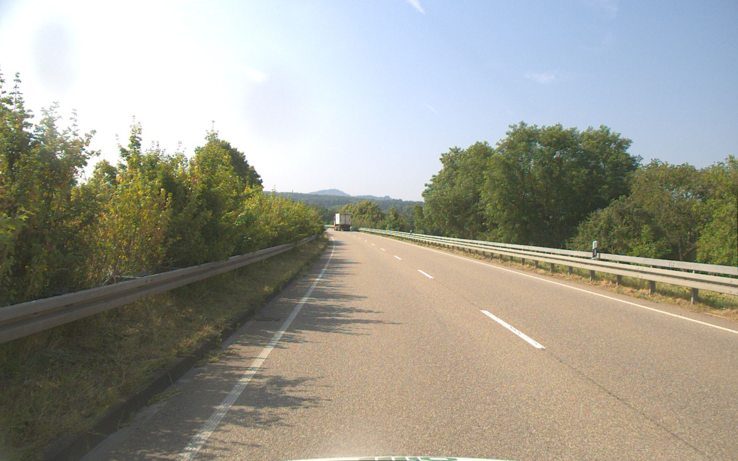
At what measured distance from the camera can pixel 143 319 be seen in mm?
8304

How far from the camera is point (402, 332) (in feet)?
31.2

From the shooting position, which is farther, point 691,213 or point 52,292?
point 691,213

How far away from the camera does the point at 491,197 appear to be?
73570 millimetres

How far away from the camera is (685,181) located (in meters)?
63.1

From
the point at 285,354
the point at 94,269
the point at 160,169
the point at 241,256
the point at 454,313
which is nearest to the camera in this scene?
the point at 94,269

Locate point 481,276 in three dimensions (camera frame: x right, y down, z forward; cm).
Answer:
(368, 161, 2139)

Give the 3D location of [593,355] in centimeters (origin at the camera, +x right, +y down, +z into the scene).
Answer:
(278, 156, 789)

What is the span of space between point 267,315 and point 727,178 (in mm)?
54469

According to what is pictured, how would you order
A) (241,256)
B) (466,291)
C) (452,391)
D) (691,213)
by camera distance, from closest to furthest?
(452,391) < (241,256) < (466,291) < (691,213)

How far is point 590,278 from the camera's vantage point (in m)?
20.4

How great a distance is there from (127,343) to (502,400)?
4.03 m

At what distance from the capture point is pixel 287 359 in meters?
7.44

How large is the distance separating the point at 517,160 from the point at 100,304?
7037 cm

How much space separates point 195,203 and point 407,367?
5.02 meters

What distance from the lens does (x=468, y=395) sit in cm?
582

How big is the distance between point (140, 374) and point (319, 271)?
17.1 m

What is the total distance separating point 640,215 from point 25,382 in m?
57.7

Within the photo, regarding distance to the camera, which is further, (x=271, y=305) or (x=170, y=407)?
(x=271, y=305)

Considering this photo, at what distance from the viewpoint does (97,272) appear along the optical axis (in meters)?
7.34

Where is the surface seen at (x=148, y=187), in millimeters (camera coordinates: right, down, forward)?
(-3397, -562, 9312)

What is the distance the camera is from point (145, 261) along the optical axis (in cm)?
922

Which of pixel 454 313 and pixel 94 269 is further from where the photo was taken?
pixel 454 313
